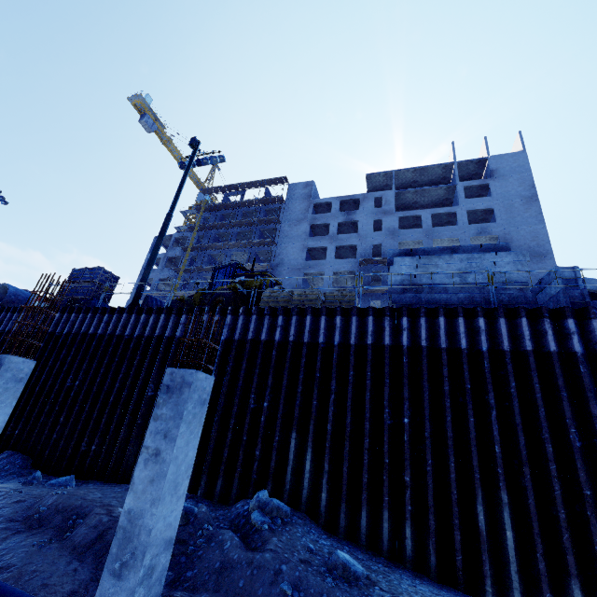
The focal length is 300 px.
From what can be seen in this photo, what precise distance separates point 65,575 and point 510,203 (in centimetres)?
4498

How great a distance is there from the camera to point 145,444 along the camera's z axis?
15.6 feet

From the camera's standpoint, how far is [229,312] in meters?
10.9

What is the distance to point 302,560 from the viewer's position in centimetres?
534

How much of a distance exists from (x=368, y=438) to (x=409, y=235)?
1344 inches

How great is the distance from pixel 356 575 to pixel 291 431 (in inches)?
146

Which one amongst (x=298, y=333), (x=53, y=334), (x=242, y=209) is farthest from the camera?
(x=242, y=209)

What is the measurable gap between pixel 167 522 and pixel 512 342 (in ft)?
28.4

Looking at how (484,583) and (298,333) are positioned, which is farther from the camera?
(298,333)

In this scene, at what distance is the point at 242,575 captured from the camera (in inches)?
194

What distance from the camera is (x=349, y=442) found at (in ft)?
26.0

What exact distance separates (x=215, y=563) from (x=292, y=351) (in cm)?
539

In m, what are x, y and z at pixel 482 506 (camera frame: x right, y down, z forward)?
(4.07, 4.61, 6.59)

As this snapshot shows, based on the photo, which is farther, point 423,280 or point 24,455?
point 24,455

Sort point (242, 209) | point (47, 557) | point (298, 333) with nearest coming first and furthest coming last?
point (47, 557) < point (298, 333) < point (242, 209)

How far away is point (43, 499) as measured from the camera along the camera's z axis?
739 centimetres

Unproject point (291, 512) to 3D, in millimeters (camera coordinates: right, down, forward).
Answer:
(-169, 5180, 7223)

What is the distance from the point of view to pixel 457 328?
27.6 feet

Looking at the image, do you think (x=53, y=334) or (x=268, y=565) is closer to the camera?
(x=268, y=565)

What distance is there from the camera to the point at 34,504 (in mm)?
7410

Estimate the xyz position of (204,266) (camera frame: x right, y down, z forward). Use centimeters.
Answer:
(-1434, -492, 4566)

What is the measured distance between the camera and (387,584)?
5316 millimetres

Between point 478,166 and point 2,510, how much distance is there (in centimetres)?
5142
